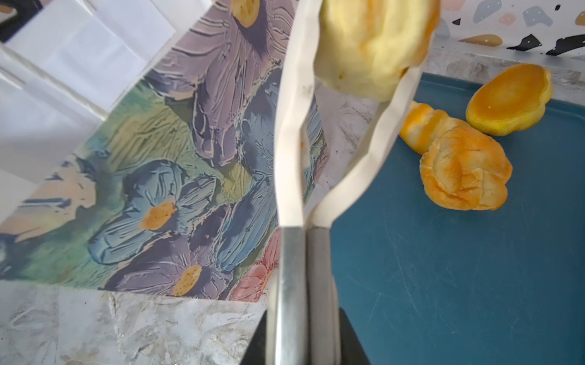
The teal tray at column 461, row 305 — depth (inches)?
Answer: 10.6
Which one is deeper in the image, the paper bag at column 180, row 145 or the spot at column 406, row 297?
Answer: spot at column 406, row 297
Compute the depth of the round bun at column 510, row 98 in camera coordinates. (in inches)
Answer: 11.4
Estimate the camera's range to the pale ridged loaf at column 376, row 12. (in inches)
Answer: 3.1
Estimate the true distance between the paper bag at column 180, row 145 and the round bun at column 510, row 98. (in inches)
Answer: 14.0
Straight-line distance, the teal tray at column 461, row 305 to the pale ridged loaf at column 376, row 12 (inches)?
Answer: 11.7
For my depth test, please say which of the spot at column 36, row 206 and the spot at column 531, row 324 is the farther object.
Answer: spot at column 531, row 324
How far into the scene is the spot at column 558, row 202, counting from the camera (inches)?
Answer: 11.1
